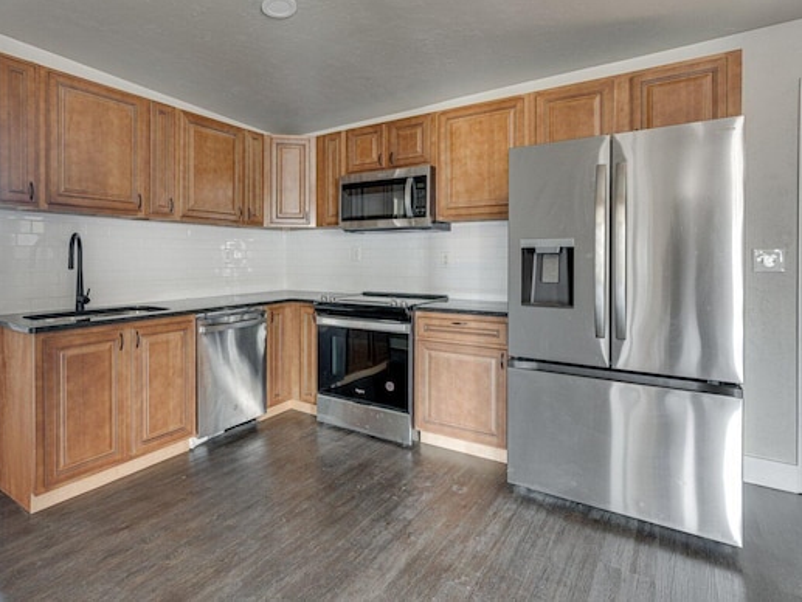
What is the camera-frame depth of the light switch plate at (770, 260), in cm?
259.0
